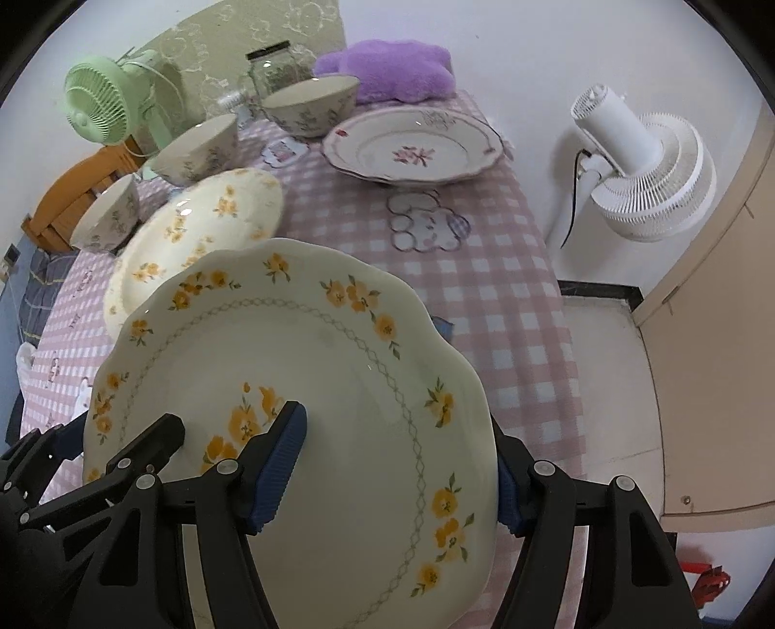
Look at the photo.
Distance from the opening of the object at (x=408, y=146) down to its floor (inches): 1
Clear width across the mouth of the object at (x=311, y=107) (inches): 5
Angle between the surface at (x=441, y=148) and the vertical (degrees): 84
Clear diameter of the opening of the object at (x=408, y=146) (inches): 6
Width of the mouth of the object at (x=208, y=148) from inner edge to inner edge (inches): 5
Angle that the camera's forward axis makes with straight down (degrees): 31
